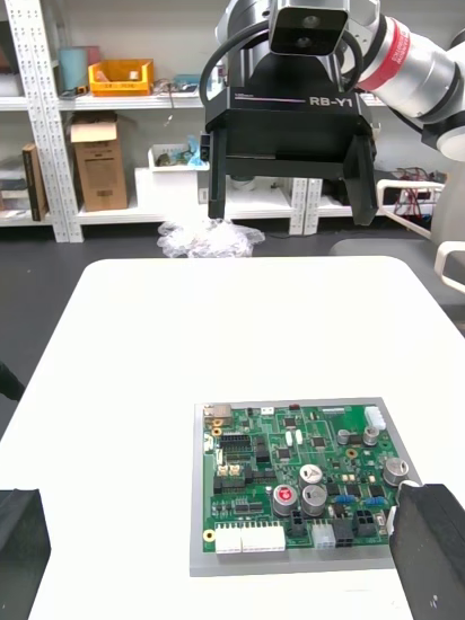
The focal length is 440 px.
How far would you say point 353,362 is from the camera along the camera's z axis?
2.403 feet

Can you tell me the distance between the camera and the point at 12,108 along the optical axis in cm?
226.0

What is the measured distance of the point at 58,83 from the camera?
7.504ft

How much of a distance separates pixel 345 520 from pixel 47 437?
1.372ft

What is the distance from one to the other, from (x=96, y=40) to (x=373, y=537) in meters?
2.840

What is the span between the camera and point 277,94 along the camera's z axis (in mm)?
287

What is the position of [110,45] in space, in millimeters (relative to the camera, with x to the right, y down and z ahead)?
(-695, -1505, 2460)

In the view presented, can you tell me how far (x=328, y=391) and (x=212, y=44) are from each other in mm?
2466

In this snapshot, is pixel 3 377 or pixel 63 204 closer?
pixel 3 377

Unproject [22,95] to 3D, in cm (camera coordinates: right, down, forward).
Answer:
(-111.1, -113.8, 229.1)

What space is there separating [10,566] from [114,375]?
2.091 feet

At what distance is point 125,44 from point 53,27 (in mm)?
394

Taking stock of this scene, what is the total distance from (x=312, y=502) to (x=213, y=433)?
0.113 metres

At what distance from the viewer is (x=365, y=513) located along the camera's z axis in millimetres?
355

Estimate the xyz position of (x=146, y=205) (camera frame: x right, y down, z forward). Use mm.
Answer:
(-513, -622, 2618)

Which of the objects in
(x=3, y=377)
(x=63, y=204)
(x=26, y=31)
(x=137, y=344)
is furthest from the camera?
(x=63, y=204)

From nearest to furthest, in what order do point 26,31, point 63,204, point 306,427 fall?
point 306,427
point 26,31
point 63,204

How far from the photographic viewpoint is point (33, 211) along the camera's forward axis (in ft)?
8.324

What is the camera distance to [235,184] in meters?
2.930

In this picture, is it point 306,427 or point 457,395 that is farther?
point 457,395

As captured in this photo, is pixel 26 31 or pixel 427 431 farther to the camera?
pixel 26 31

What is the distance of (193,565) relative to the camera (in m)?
0.321

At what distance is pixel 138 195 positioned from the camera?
2585mm
